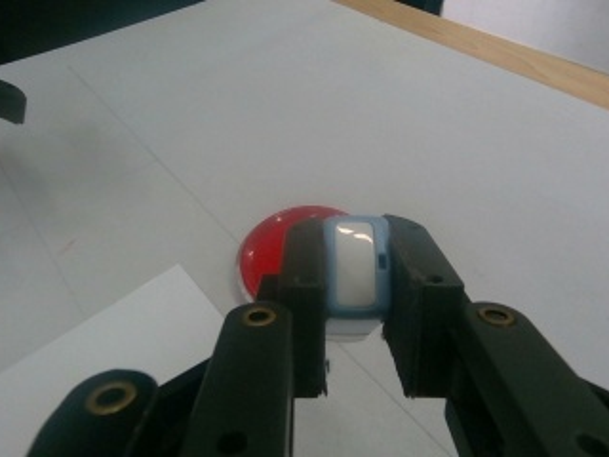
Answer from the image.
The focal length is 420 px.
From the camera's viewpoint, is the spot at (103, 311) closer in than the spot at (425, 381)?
No.
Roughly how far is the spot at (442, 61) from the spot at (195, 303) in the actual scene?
32 cm.
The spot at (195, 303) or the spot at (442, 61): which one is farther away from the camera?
The spot at (442, 61).
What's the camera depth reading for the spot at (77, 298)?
23 cm.
